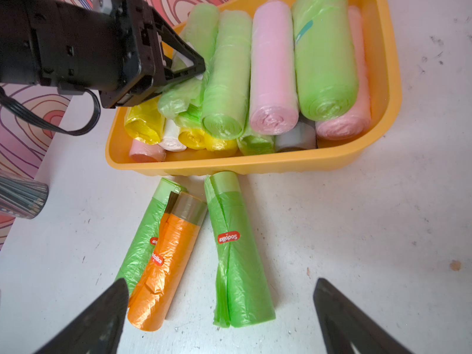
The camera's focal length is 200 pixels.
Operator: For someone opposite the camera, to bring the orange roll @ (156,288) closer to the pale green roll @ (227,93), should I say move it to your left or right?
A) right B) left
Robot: B
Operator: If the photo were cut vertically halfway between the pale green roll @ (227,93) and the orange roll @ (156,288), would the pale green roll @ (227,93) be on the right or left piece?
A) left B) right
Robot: B
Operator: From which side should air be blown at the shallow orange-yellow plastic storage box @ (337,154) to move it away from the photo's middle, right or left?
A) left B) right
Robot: A
